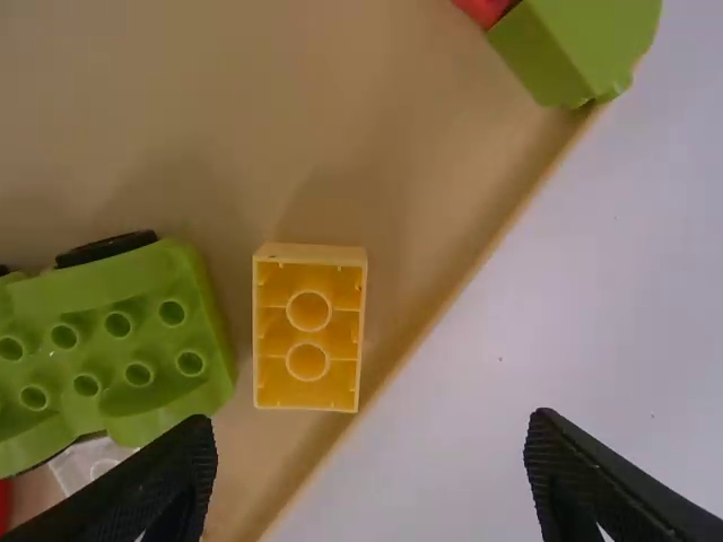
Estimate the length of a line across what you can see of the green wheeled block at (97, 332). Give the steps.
Real span ≈ 5.8 cm
Opposite edges: (79, 254), (123, 444)
Apparent span = √((123 - 79)² + (444 - 254)²) = 195 px
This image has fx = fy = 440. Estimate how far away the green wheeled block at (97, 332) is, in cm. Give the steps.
Depth = focal length × real span / apparent span = 440 × 5.8 / 195 = 13.1 cm
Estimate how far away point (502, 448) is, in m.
0.174
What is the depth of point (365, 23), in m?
0.130
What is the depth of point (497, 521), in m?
0.184
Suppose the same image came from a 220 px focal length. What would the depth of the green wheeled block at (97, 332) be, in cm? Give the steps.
Depth = focal length × real span / apparent span = 220 × 5.8 / 195 = 6.5 cm
